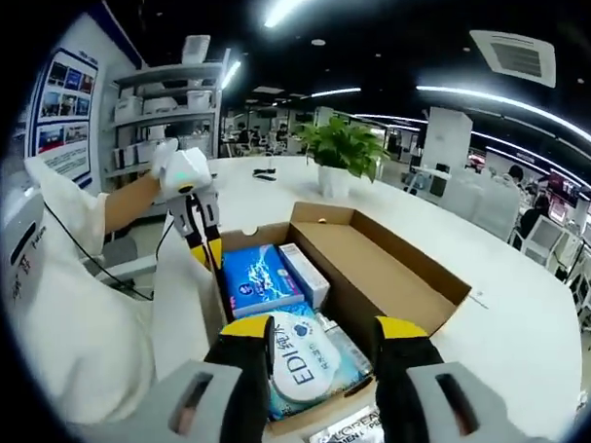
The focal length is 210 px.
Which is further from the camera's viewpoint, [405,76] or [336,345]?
[405,76]

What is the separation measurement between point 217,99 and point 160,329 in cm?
224.5

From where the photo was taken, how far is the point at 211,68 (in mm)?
1629

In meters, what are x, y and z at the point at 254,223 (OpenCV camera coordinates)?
(-0.114, 0.005, 0.565)

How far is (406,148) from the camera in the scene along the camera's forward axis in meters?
4.84

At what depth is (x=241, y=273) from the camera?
28.2 cm

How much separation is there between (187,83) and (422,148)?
18.241 ft

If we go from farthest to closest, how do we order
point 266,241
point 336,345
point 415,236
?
point 415,236 > point 266,241 > point 336,345

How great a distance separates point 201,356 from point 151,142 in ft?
8.37

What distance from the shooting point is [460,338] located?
0.703 ft

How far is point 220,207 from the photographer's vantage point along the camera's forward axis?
2.150 ft

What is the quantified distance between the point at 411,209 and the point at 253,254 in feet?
2.36

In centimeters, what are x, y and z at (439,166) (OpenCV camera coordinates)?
(341.4, -135.3, 390.3)

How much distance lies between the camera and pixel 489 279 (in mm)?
338

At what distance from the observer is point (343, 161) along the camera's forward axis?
71.6 cm

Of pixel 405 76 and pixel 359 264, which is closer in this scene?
pixel 359 264

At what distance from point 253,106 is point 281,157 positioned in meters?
4.24

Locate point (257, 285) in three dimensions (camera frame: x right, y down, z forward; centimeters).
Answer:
(-5.2, 8.5, 26.1)

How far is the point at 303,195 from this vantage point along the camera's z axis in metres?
0.82

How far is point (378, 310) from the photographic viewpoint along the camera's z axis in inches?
7.59

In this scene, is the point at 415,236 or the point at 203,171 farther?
the point at 415,236

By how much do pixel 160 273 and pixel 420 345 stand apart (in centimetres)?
43.4

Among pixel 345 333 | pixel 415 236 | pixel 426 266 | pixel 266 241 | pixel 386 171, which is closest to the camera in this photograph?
pixel 345 333
